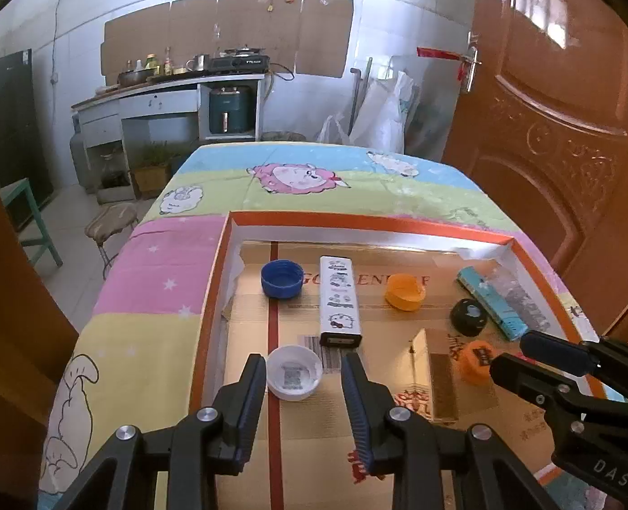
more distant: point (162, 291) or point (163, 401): Point (162, 291).
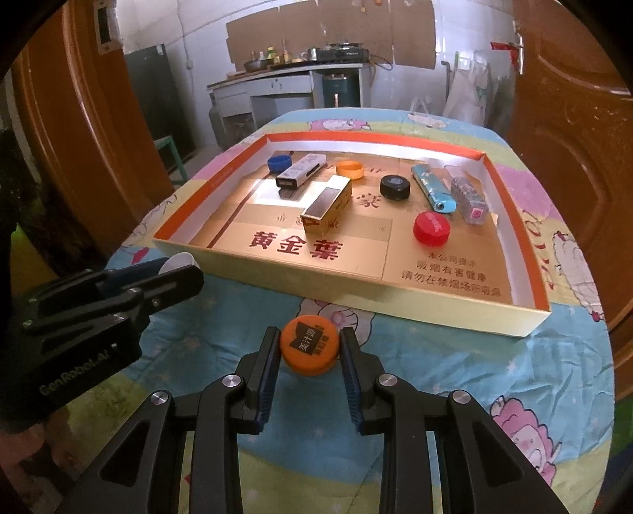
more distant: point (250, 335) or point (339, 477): Point (250, 335).
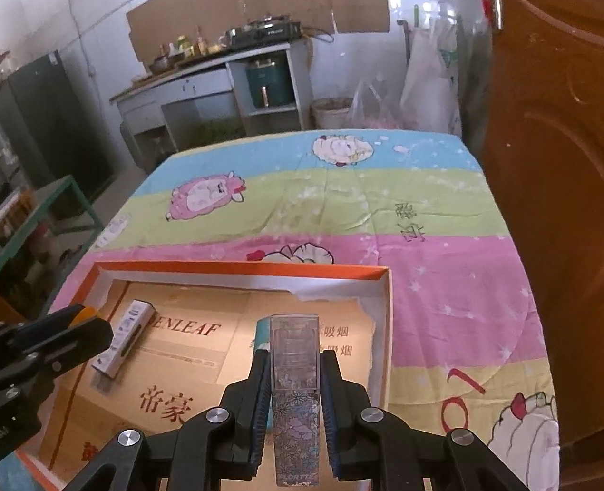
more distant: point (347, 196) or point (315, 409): Point (347, 196).
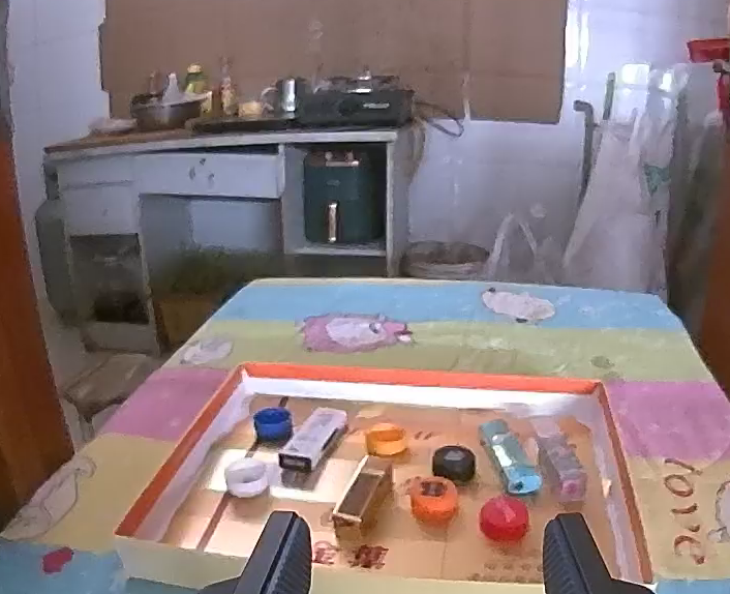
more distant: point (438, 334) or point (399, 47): Point (399, 47).
